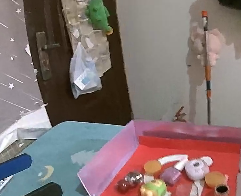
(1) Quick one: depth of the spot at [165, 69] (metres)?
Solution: 1.460 m
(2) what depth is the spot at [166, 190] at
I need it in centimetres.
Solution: 34.1 cm
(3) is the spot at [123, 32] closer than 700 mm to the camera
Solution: nope
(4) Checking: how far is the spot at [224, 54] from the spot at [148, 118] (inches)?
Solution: 32.8 in
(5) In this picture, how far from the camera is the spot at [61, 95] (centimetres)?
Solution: 113.2 cm
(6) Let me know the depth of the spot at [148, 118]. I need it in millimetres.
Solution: 1703 mm
